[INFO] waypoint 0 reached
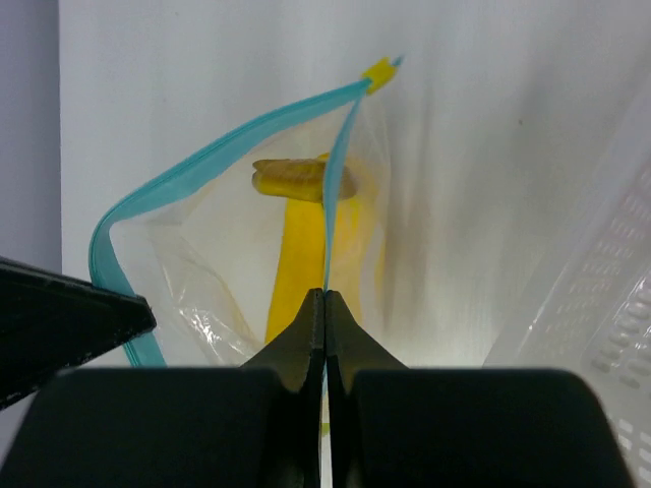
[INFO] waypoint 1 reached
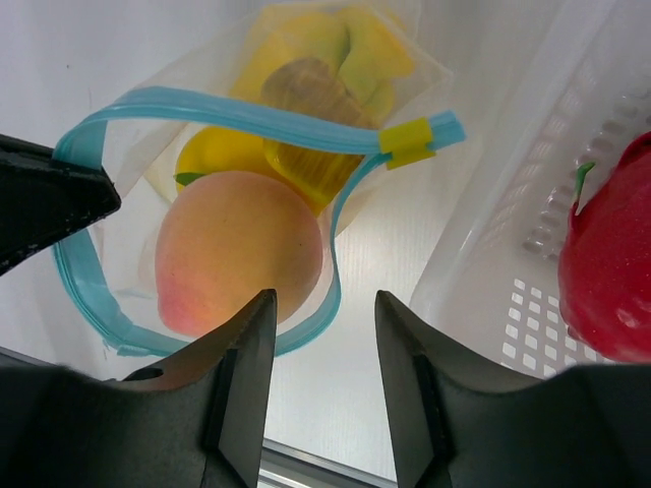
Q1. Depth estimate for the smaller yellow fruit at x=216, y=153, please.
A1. The depth is 0.187 meters.

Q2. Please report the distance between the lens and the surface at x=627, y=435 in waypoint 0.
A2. The depth is 0.233 meters.

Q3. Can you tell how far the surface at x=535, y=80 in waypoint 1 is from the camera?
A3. About 0.216 meters from the camera.

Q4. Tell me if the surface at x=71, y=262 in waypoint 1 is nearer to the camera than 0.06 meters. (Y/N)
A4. N

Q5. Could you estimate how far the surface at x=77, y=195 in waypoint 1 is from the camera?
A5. That's 0.118 meters.

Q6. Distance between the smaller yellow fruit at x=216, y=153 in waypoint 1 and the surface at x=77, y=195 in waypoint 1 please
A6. They're about 0.077 meters apart.

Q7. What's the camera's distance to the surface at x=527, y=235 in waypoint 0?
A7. I'd say 0.255 meters.

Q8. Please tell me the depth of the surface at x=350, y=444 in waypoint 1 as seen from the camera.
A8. Roughly 0.356 meters from the viewpoint.

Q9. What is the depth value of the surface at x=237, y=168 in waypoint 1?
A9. Close to 0.178 meters.

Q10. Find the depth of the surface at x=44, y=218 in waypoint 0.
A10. It's roughly 0.608 meters from the lens.

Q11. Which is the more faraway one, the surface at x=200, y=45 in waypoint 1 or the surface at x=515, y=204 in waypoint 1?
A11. It's the surface at x=200, y=45 in waypoint 1.

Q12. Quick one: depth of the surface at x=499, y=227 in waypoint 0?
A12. Roughly 0.263 meters.

